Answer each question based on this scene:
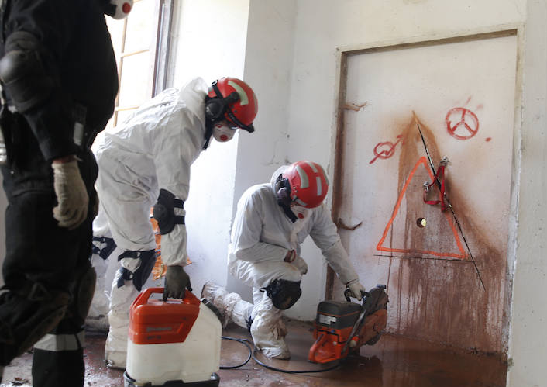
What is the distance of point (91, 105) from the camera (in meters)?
1.49

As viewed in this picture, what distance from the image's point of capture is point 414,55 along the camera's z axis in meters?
3.96

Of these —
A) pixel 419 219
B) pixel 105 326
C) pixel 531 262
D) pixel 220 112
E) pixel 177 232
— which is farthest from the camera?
pixel 419 219

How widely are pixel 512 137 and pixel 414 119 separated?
2.49 ft

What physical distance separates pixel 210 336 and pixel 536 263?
1.48 metres

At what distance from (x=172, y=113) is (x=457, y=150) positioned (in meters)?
2.40

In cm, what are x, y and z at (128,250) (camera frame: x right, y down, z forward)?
(-86, 33, 267)

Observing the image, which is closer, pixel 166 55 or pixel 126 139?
pixel 126 139

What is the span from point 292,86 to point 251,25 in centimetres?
72

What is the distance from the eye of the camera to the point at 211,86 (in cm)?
263

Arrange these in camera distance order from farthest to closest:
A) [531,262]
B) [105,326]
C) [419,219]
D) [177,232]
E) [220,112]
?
1. [419,219]
2. [105,326]
3. [220,112]
4. [177,232]
5. [531,262]

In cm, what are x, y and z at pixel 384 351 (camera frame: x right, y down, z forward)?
(80, 115, 340)

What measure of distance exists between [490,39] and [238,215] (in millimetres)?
2417

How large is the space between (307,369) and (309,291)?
1.40 metres

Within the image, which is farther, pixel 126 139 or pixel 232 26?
pixel 232 26

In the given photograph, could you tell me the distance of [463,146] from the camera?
3731 millimetres

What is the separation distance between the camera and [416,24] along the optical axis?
3.89 m

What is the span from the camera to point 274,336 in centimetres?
312

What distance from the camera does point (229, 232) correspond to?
159 inches

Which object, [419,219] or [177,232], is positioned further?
[419,219]

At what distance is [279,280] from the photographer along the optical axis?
312 cm

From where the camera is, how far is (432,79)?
12.7ft

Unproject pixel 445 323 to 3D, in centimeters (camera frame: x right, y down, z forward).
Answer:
(134, 102, 368)
